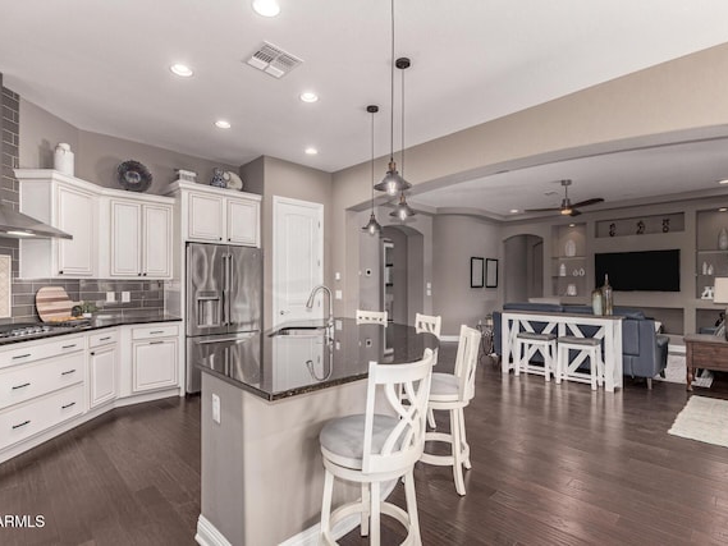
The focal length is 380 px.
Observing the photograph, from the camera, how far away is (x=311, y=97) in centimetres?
342

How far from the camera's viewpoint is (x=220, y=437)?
6.17ft

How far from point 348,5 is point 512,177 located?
442 cm

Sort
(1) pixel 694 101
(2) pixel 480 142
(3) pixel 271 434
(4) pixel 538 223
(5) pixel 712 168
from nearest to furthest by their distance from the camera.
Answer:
(3) pixel 271 434
(1) pixel 694 101
(2) pixel 480 142
(5) pixel 712 168
(4) pixel 538 223

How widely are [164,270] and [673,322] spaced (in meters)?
9.08

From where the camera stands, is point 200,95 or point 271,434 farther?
point 200,95

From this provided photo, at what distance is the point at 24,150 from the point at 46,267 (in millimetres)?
1110

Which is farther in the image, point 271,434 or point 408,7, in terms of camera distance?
point 408,7

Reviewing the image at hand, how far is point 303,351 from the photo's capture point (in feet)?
7.63

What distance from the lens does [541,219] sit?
910cm

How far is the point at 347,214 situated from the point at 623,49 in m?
3.69

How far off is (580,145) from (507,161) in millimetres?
676

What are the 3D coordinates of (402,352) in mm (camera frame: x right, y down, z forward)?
(230, 475, 2258)

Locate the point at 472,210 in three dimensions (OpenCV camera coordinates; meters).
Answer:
(2.46, -1.42, 8.52)

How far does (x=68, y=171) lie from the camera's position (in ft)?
12.1

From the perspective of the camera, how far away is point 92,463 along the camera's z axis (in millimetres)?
2753

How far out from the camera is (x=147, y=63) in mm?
2876

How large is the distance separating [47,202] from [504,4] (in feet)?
13.2

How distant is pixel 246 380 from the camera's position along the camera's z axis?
1605mm

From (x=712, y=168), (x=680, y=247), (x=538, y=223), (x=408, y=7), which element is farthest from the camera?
(x=538, y=223)

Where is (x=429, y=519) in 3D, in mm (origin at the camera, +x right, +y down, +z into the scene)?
(367, 1387, 2118)

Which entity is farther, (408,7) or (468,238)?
(468,238)

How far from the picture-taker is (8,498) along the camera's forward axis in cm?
234
